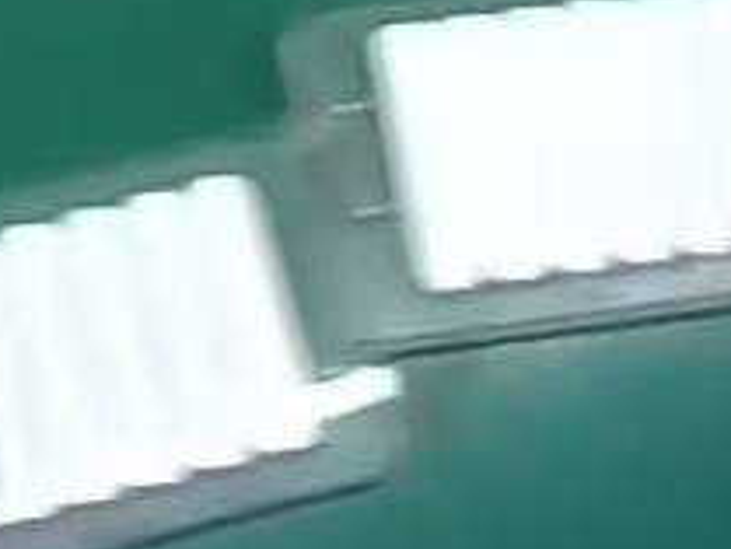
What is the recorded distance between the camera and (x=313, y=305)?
1.175 ft

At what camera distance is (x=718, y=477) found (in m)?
0.375

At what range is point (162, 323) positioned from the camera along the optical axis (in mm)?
353

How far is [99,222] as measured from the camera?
1.169 ft

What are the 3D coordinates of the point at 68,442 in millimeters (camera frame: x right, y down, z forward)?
(-52, 30, 345)

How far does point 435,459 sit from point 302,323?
0.112 feet

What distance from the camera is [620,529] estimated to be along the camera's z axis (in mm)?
367

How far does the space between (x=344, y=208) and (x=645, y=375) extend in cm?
6.3

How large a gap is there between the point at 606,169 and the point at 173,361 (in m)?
0.088

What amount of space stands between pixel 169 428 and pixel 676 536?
9.5cm

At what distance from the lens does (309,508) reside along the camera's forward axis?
35.4cm

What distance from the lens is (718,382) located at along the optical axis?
375 millimetres

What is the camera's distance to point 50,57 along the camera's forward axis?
1.318 feet

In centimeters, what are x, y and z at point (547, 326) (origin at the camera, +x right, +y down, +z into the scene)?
(3.3, 0.9, 36.5)

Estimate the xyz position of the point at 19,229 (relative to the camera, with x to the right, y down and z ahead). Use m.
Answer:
(-0.063, -0.008, 0.353)

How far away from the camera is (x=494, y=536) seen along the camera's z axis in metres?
0.361

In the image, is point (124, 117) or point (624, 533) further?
point (124, 117)

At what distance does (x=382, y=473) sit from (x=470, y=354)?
27mm

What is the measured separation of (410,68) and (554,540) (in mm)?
90

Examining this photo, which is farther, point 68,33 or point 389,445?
point 68,33
